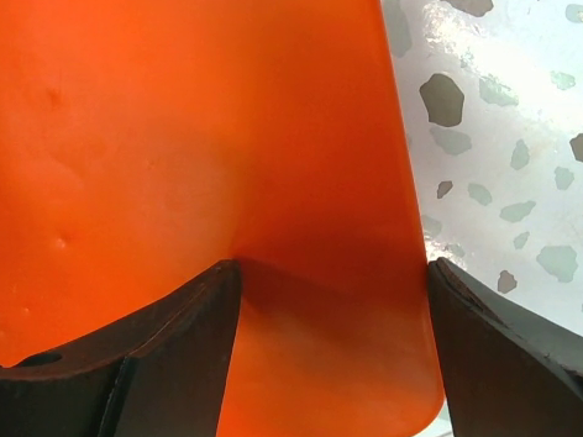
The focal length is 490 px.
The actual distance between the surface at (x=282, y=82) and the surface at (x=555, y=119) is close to 11.3 centimetres.
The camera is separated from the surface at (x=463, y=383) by 10.2 centimetres.
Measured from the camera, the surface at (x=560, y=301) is 20.4 centimetres away.
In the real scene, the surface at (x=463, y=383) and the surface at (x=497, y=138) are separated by 11.4 centimetres, point to point.
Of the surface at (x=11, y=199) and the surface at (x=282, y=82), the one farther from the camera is the surface at (x=11, y=199).
